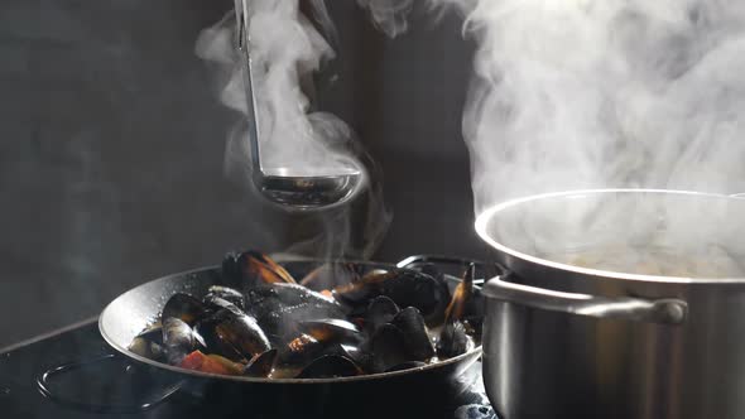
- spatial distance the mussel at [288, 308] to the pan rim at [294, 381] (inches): 5.7
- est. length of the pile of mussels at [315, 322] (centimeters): 26.6
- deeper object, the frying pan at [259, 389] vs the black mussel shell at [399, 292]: black mussel shell
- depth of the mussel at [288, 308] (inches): 35.3
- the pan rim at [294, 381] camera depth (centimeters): 75.8
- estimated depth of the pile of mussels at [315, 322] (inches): 33.6
